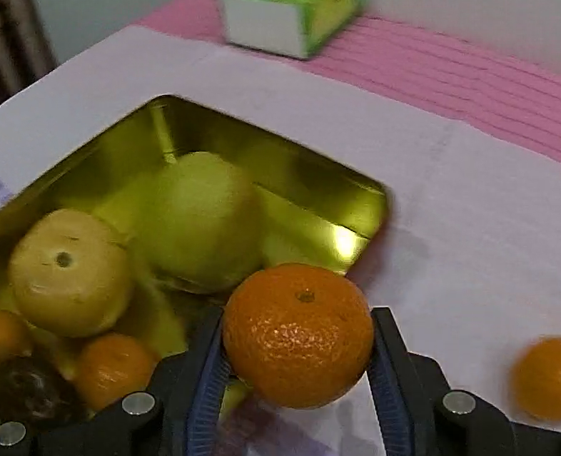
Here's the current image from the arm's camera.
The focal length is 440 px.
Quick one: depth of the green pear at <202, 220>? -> 19.3 centimeters.
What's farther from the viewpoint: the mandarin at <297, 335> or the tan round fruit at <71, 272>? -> The tan round fruit.
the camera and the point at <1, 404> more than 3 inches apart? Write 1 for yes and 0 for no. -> 1
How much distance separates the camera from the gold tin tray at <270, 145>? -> Roughly 24.1 centimeters.
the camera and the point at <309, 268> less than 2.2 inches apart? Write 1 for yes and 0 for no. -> 0
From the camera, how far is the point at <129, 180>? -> I'd say 28.9 centimeters.
